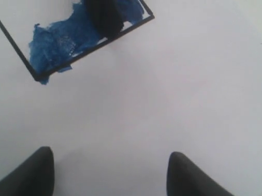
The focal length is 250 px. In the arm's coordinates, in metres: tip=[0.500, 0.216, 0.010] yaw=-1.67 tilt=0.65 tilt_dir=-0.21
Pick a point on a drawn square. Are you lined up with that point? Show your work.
Drawn square: pixel (61, 43)
Going straight down, the gripper lands at: (110, 182)
Gap right in the picture: about -0.031 m
Gap up in the picture: about 0.082 m
Picture right, in the arm's axes = (cos(yaw), sin(yaw)) = (cos(-1.67), sin(-1.67)) = (-0.099, -0.995)
Picture up, in the arm's axes = (-sin(yaw), cos(yaw)) = (0.995, -0.099)
Move = gap right * picture right + gap up * picture up = -0.031 * (-0.099, -0.995) + 0.082 * (0.995, -0.099) = (0.085, 0.023) m
Goal = tip + move = (0.500, 0.216) + (0.085, 0.023) = (0.585, 0.239) m
Length of the move = sqrt(0.085^2 + 0.023^2) = 0.088 m
Lined up (within 0.02 m)? 0.088 >= 0.02, so no
